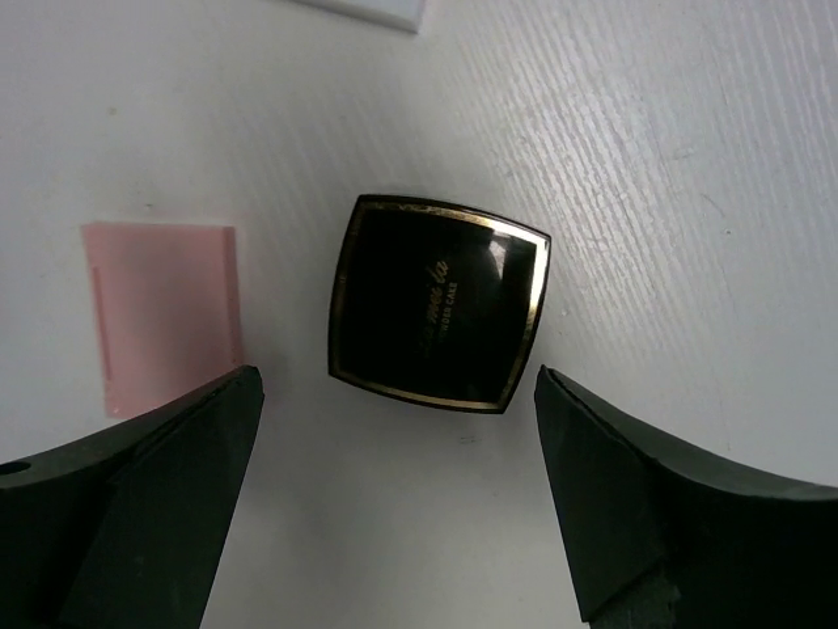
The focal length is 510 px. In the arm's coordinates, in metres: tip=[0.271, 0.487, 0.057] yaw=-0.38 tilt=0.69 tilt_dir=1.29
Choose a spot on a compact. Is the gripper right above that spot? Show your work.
Compact: at (440, 282)
Where the gripper would land: (405, 360)
Gap right in the image: about 0.011 m
Gap up in the image: about 0.026 m
Image right, in the arm's axes = (cos(yaw), sin(yaw)) = (cos(-0.38), sin(-0.38)) = (0.929, -0.371)
Image up, in the arm's axes = (-sin(yaw), cos(yaw)) = (0.371, 0.929)
Move = gap right * image right + gap up * image up = 0.011 * (0.929, -0.371) + 0.026 * (0.371, 0.929) = (0.020, 0.020) m
Goal = tip + move = (0.271, 0.487) + (0.020, 0.020) = (0.291, 0.507) m
Length of the move = sqrt(0.020^2 + 0.020^2) = 0.028 m
Lined up (within 0.02 m)? 0.028 >= 0.02, so no
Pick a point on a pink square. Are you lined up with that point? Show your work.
Pink square: at (164, 281)
Where the gripper would land: (405, 360)
Gap right in the image: about -0.086 m
Gap up in the image: about 0.024 m
Image right, in the arm's axes = (cos(yaw), sin(yaw)) = (cos(-0.38), sin(-0.38)) = (0.929, -0.371)
Image up, in the arm's axes = (-sin(yaw), cos(yaw)) = (0.371, 0.929)
Move = gap right * image right + gap up * image up = -0.086 * (0.929, -0.371) + 0.024 * (0.371, 0.929) = (-0.071, 0.054) m
Goal = tip + move = (0.271, 0.487) + (-0.071, 0.054) = (0.200, 0.541) m
Length of the move = sqrt((-0.071)^2 + 0.054^2) = 0.089 m
Lined up (within 0.02 m)? 0.089 >= 0.02, so no
